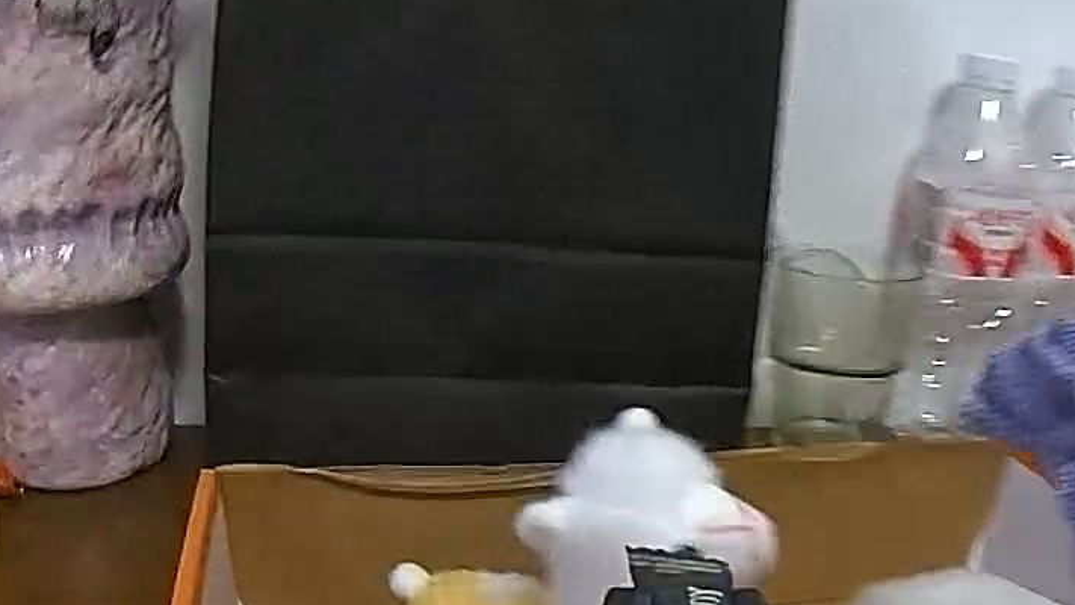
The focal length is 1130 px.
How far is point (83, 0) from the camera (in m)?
0.41
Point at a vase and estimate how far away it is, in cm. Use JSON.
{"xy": [58, 224], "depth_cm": 43.8}
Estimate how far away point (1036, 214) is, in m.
0.61
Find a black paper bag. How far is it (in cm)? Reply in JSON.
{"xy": [495, 61], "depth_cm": 47.2}
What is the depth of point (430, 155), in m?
0.48
